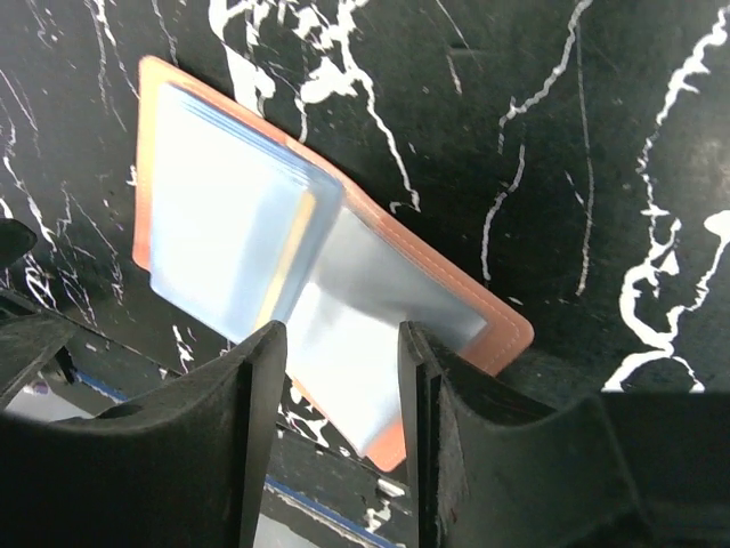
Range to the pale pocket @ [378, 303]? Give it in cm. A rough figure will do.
15 cm.

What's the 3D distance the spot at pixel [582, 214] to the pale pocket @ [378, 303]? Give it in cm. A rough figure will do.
7 cm.

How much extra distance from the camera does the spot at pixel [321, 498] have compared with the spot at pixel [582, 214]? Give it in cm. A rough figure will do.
17 cm.

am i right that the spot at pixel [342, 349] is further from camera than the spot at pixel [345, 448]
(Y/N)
N.

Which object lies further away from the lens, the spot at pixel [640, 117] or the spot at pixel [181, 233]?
The spot at pixel [181, 233].

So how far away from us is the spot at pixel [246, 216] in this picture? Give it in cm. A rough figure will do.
16 cm.

